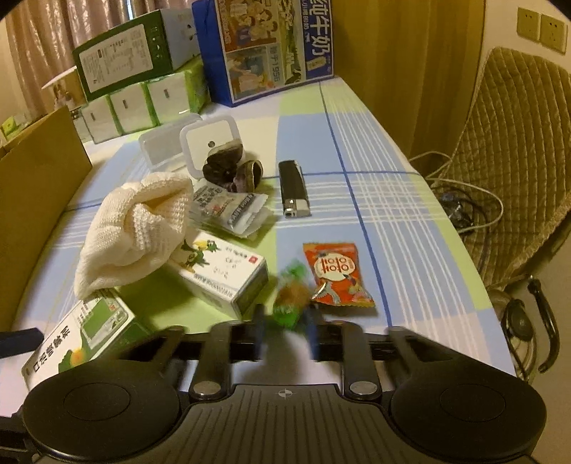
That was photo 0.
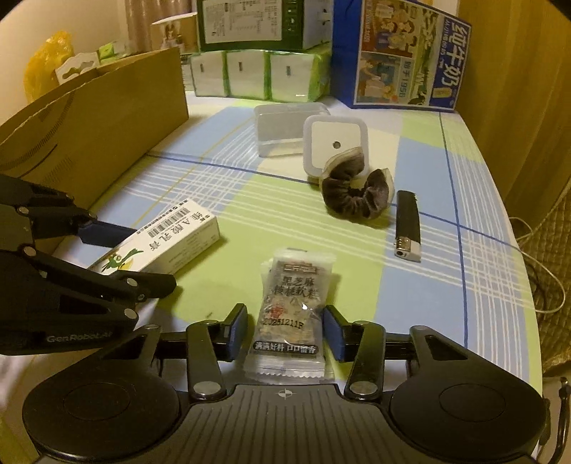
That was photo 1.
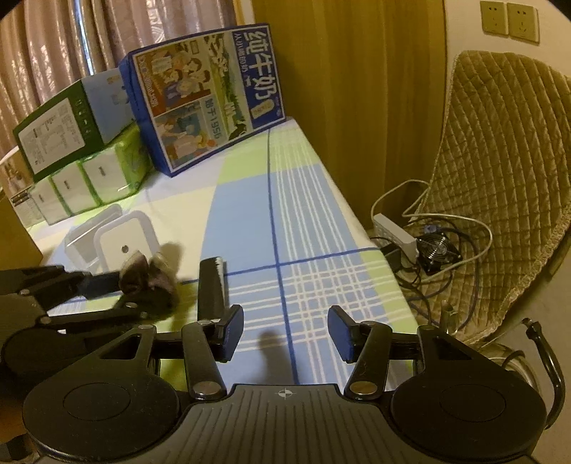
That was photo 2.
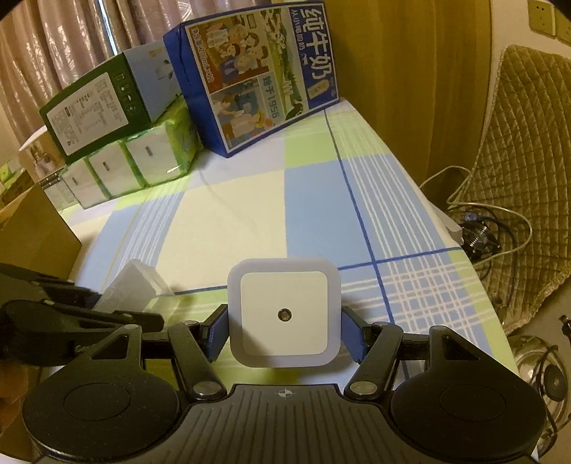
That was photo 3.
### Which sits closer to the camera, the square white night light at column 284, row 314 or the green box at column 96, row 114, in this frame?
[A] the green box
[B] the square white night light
[B] the square white night light

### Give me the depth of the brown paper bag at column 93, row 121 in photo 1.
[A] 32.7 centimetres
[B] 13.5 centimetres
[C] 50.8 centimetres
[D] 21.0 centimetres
[D] 21.0 centimetres

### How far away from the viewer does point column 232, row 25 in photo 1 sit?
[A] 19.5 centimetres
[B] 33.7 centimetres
[B] 33.7 centimetres

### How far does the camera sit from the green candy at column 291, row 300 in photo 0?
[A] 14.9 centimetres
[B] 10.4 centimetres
[A] 14.9 centimetres

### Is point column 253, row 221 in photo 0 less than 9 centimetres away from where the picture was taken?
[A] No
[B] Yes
[A] No

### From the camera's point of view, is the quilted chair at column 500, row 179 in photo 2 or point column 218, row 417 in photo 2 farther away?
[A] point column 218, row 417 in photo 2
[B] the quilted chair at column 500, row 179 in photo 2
[B] the quilted chair at column 500, row 179 in photo 2

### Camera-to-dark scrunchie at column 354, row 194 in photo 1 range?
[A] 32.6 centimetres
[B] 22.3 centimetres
[B] 22.3 centimetres

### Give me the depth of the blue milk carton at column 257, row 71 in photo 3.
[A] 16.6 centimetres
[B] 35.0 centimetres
[B] 35.0 centimetres

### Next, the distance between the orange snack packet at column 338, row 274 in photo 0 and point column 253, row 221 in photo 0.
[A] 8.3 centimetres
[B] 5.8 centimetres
[A] 8.3 centimetres

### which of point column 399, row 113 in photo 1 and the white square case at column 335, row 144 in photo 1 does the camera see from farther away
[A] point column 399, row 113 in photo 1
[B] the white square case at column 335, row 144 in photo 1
[A] point column 399, row 113 in photo 1

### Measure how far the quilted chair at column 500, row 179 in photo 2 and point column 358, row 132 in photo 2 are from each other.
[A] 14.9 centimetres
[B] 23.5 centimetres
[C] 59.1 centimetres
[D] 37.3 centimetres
[D] 37.3 centimetres

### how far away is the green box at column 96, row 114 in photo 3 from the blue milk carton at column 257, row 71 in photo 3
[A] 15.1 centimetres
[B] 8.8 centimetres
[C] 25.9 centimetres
[C] 25.9 centimetres

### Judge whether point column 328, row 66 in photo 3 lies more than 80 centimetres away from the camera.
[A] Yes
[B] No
[B] No

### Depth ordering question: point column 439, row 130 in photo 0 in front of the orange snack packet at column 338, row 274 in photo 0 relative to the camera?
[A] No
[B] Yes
[A] No

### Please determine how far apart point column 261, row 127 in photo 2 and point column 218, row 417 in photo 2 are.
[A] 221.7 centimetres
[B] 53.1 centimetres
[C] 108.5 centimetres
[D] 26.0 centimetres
[B] 53.1 centimetres

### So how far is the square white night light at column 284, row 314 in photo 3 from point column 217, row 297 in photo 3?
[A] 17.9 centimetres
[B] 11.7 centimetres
[B] 11.7 centimetres

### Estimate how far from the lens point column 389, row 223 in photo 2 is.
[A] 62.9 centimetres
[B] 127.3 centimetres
[A] 62.9 centimetres

